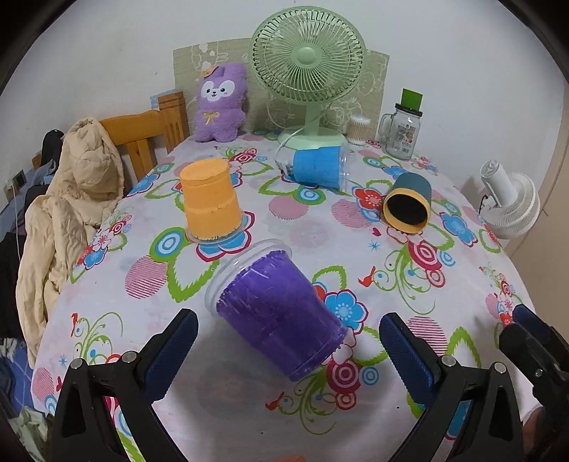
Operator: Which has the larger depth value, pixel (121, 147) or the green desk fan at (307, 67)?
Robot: pixel (121, 147)
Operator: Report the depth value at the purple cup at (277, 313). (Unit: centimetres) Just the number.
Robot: 12.1
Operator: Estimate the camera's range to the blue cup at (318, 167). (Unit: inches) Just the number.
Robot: 11.8
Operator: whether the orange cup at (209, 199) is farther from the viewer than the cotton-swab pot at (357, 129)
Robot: No
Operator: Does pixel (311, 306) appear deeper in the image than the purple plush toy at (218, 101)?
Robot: No
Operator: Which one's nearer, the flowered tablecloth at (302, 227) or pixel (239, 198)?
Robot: flowered tablecloth at (302, 227)
